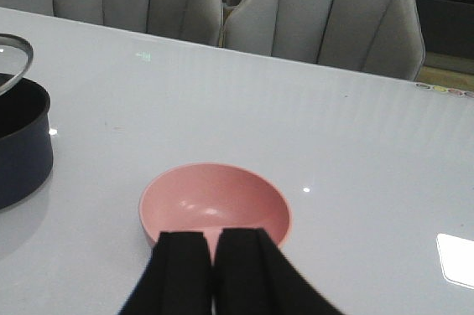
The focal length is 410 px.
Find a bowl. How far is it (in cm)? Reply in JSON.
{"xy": [208, 198], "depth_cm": 42.5}
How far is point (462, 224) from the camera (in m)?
0.464
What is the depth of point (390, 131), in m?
0.630
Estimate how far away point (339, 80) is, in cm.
78.4
